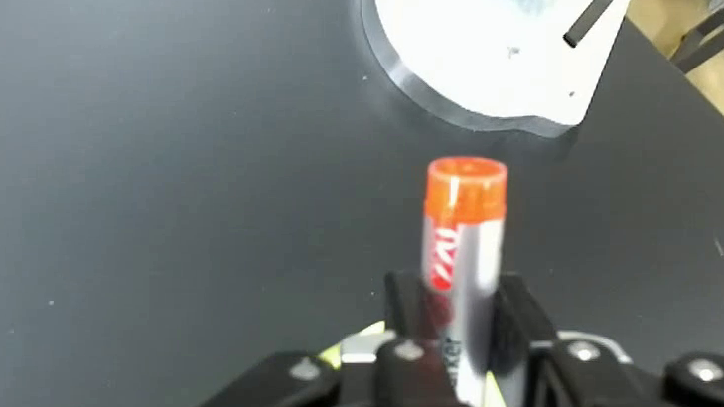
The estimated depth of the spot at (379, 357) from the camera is 5.0 inches.
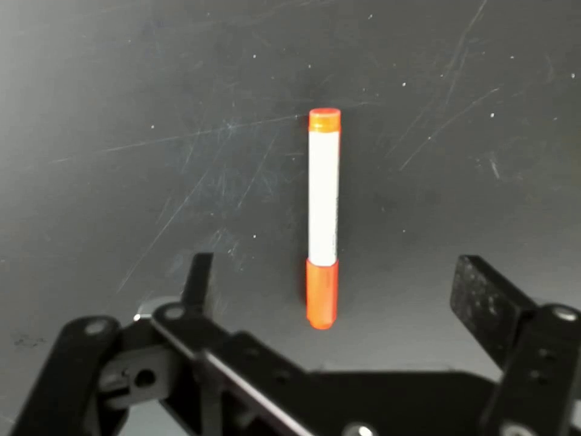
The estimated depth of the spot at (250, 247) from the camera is 10.9 inches.
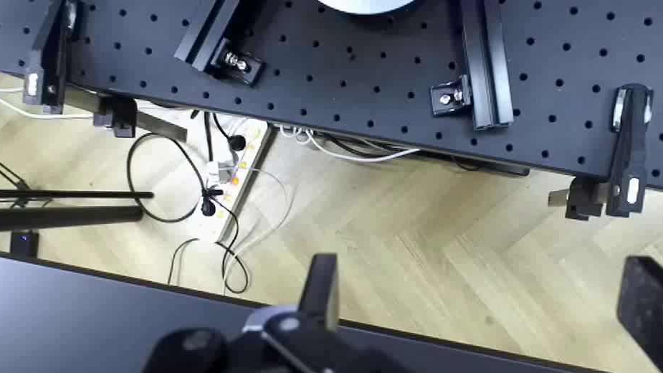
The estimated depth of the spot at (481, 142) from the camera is 17.6 inches.
